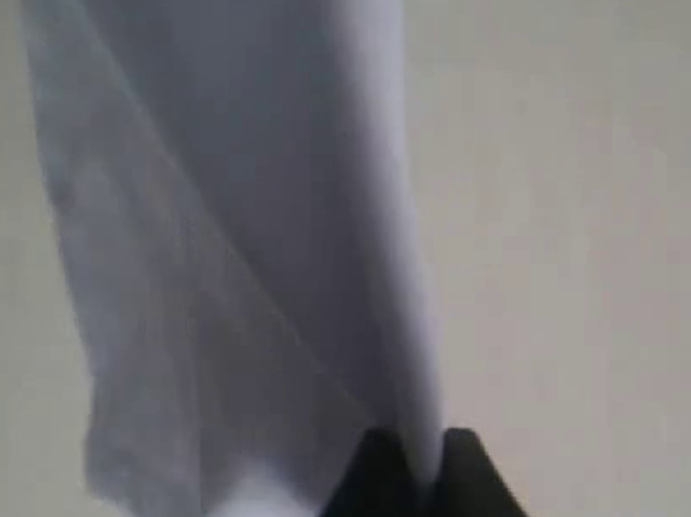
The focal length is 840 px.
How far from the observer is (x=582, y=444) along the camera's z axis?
1.668 feet

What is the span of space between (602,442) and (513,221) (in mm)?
154

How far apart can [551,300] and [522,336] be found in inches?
1.14

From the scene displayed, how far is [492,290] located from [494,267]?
0.50 inches

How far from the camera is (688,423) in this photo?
0.544 meters

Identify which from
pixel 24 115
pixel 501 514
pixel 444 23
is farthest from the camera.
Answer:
pixel 444 23

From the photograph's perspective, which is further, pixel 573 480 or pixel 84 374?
pixel 573 480

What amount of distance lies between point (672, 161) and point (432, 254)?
7.28 inches

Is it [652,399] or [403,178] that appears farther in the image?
[652,399]

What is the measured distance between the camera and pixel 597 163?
0.502 meters

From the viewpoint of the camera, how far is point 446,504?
94mm

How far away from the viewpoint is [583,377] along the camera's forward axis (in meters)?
0.507

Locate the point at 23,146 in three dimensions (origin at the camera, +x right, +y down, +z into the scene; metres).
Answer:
(-0.137, -0.048, 0.378)

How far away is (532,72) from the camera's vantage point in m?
0.479

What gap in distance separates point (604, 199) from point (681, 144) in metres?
0.073

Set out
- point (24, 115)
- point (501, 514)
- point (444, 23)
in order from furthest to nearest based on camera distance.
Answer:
point (444, 23) → point (24, 115) → point (501, 514)

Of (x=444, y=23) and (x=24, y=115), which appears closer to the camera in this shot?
(x=24, y=115)

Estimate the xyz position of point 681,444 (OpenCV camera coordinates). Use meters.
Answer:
(0.221, 0.123, 0.542)

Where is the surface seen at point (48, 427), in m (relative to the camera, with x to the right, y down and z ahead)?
(-0.130, 0.075, 0.389)

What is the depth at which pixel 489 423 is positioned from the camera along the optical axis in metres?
0.481

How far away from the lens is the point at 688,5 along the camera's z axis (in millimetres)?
524

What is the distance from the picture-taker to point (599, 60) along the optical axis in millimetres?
498

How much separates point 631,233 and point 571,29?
0.429ft
